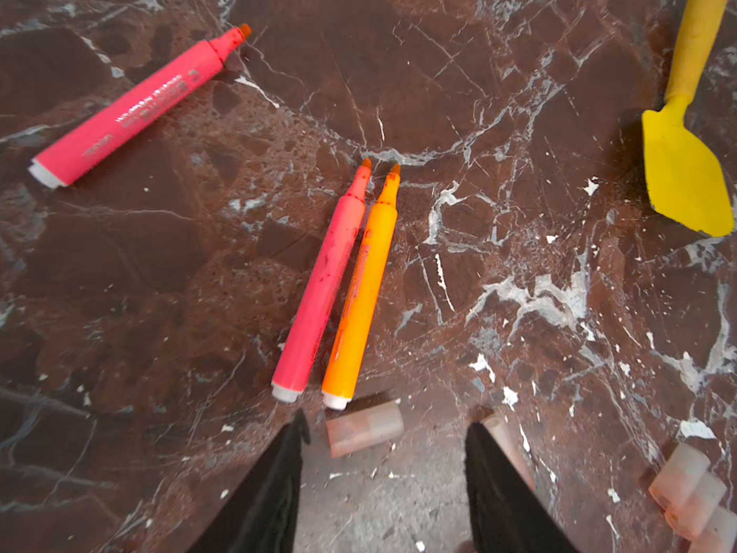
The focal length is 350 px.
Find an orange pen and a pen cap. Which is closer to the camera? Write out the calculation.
Orange pen: at (366, 282), depth ≈ 17.8 cm
Pen cap: at (686, 465), depth ≈ 20.4 cm
Depths: 17.8 < 20.4
Answer: orange pen
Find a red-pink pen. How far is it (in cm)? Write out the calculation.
Location: (63, 162)
Edges: (39, 180), (249, 28)
Span in the image = √((249 − 39)² + (180 − 28)²) = 259 px
Real span ≈ 12.2 cm
Distance = focal length × real span ÷ span in the image = 350 × 12.2 ÷ 259 = 16.5 cm
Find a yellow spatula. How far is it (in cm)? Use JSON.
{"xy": [686, 186], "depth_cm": 24.3}
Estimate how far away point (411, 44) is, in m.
0.228
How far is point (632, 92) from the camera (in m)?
0.266
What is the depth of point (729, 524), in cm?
20.1
